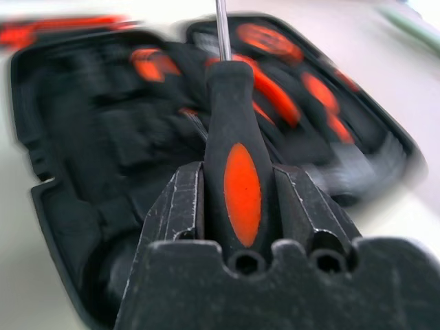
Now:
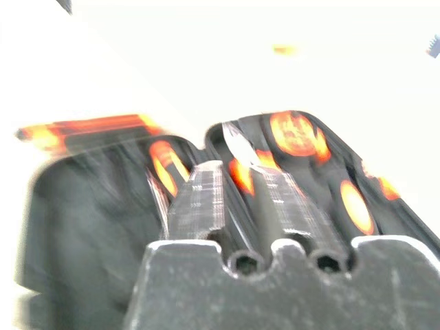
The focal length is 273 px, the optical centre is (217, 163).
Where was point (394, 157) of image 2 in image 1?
[350, 64]
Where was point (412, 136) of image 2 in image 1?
[365, 49]
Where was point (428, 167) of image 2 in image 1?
[378, 72]
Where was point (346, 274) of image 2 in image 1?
on the gripper
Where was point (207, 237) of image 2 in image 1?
on the gripper
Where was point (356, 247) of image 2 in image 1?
on the gripper
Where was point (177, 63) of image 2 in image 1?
out of view
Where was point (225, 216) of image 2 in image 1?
on the gripper
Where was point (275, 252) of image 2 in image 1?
on the gripper
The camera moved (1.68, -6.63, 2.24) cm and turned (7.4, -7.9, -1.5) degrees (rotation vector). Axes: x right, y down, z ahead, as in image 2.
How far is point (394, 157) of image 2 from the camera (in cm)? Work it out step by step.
In image 1: (350, 64)
Lens distortion: small
Corrected for the turn = (350, 64) rotated by (-7.4, 7.9, 1.5) degrees = (396, 100)
Shift in y = 100 − 157 = -57 px
Pixels from centre = 100 − 163 = -63 px
Depth = (focal length × move down − pixels from centre × move ahead) ÷ shift = (273 × (-6.63) − (-63) × 2.24) ÷ (-57) = (-1809.99 − (-141.12)) ÷ (-57) = -1668.87 ÷ (-57) = 29.3 cm
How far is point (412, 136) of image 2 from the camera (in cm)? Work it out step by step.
In image 1: (365, 49)
Lens distortion: small
Corrected for the turn = (365, 49) rotated by (-7.4, 7.9, 1.5) degrees = (412, 85)
Shift in y = 85 − 136 = -51 px
Pixels from centre = 85 − 163 = -78 px
Depth = (focal length × move down − pixels from centre × move ahead) ÷ shift = (273 × (-6.63) − (-78) × 2.24) ÷ (-51) = (-1809.99 − (-174.72)) ÷ (-51) = -1635.27 ÷ (-51) = 32.1 cm
